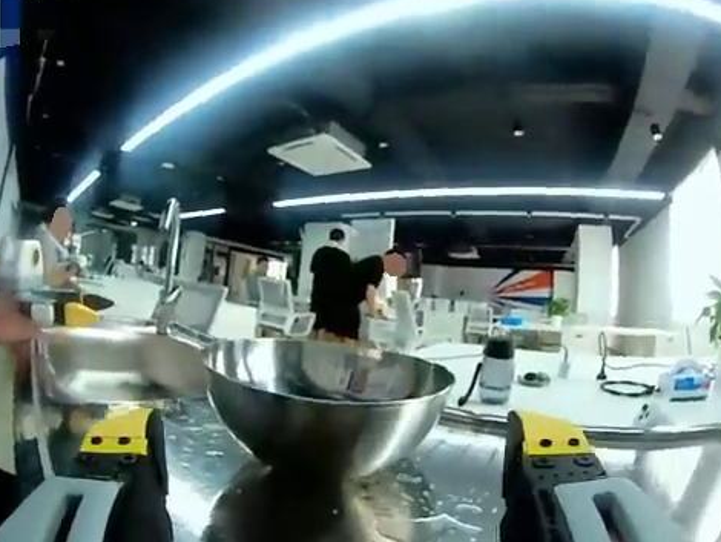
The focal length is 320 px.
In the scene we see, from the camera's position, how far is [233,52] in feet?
6.67

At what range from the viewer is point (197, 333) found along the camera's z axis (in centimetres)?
69.5

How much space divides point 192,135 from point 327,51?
7.133 ft

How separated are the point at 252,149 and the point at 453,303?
378.6cm

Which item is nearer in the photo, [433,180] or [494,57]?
[494,57]

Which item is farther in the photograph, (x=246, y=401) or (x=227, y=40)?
(x=227, y=40)

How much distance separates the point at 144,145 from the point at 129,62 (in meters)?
1.71

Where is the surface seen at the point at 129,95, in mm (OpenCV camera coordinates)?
(-2357, -1796, 2346)

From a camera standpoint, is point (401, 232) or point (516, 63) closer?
point (516, 63)

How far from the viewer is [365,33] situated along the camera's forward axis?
184.5 centimetres

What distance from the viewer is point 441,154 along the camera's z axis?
11.271 feet

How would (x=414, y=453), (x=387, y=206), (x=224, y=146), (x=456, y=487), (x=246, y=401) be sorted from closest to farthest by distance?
(x=246, y=401)
(x=456, y=487)
(x=414, y=453)
(x=224, y=146)
(x=387, y=206)

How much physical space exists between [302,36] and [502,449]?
96.61 inches

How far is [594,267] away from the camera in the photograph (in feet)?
13.31

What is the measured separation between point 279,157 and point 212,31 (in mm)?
1898

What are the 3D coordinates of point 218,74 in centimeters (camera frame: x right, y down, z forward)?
(-123.0, -173.0, 227.5)

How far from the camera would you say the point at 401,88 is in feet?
8.00

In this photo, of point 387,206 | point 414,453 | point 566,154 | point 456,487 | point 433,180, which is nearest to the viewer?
point 456,487

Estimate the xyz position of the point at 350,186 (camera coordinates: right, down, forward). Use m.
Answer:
(-0.136, -1.208, 4.547)

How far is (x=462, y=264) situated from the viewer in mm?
5218

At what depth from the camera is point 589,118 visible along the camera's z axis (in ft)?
7.27

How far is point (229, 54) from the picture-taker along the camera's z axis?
204.5 centimetres

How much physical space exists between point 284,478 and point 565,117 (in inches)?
129.52
